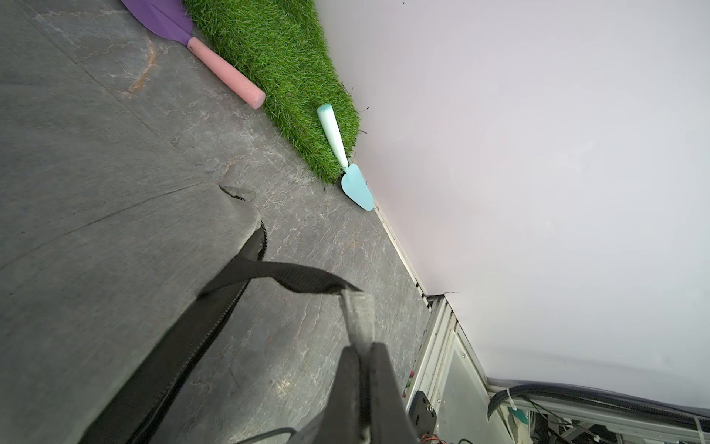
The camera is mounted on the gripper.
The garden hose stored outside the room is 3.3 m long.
### How far back from the lens is the turquoise trowel located at x=357, y=188?
About 0.479 metres

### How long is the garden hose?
The garden hose is 3.3 m long.

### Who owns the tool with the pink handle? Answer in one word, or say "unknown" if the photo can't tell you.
Unknown

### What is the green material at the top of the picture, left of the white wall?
A piece of artificial grass

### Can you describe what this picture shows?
A gripper holds part of a grey fabric item with black strapping over a grey marbled surface, with two colourful tools and a patch of artificial grass next to a white wall.

### How far off is the spot at pixel x=601, y=20 from whoever took this picture?
About 0.307 metres

